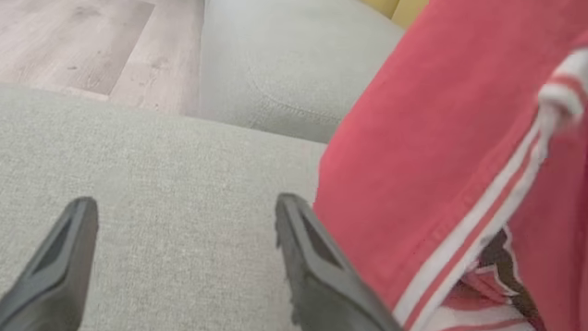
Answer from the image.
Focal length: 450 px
**Question:** please estimate depth for the surface at 144,23
[m] Just the number.
**Answer:** 1.904

**Question:** please estimate depth for the surface at 572,275
[m] Just the number.
**Answer:** 0.222

**Question:** please estimate depth for the surface at 227,260
[m] Just the number.
**Answer:** 0.271

**Question:** please estimate depth for the surface at 142,9
[m] Just the number.
**Answer:** 2.106

